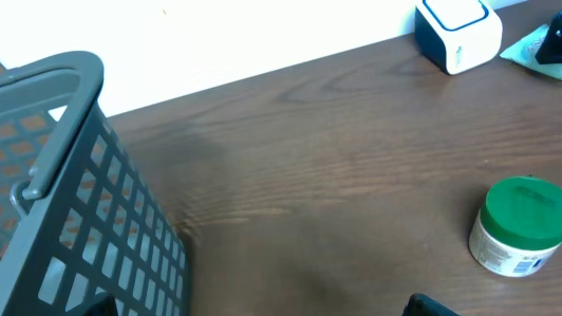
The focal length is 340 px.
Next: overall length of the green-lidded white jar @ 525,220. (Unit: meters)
0.098m.

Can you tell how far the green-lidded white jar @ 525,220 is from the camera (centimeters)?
29.4cm.

